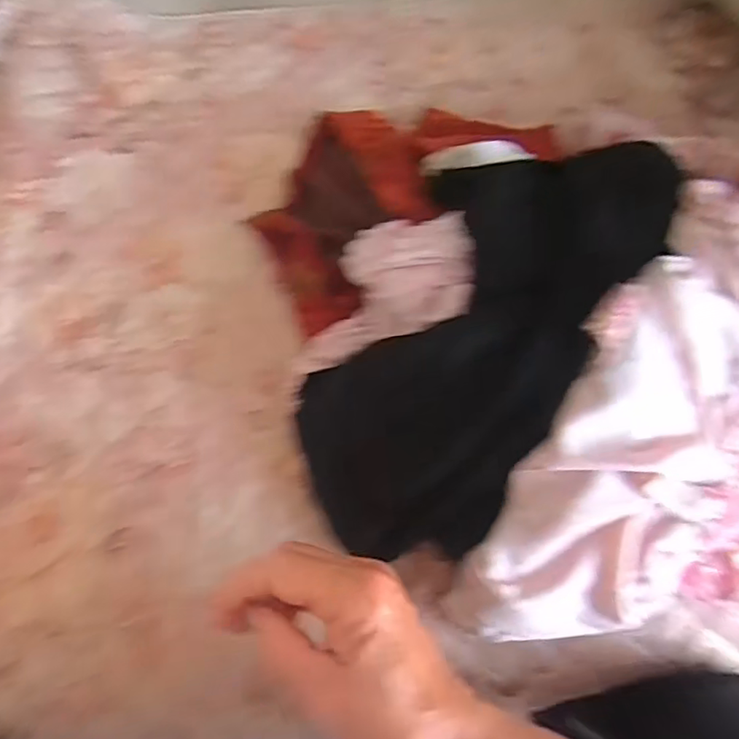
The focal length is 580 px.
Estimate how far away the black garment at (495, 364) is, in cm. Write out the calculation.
Edge pixels: (624, 142), (359, 555)
True size ≈ 31.7 cm
Size in pixels = √((624 - 359)² + (555 - 142)²) = 491 px
Distance from the camera = focal length · true size / size in pixels = 580 · 31.7 / 491 = 37.4 cm
